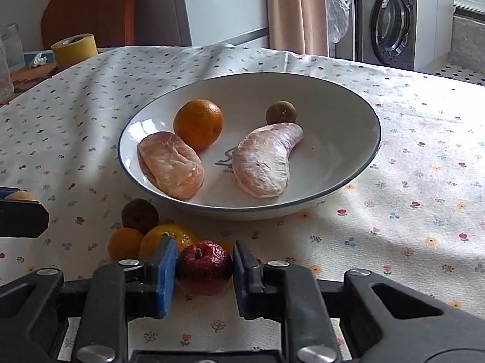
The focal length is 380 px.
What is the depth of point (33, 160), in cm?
36.5
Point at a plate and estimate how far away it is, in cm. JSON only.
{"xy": [340, 125], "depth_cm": 30.6}
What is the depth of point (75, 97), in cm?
49.8
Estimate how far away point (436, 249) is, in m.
0.20
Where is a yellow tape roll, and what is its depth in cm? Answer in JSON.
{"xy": [73, 50], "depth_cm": 60.8}
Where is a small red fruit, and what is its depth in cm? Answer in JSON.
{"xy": [202, 265], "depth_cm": 11.9}
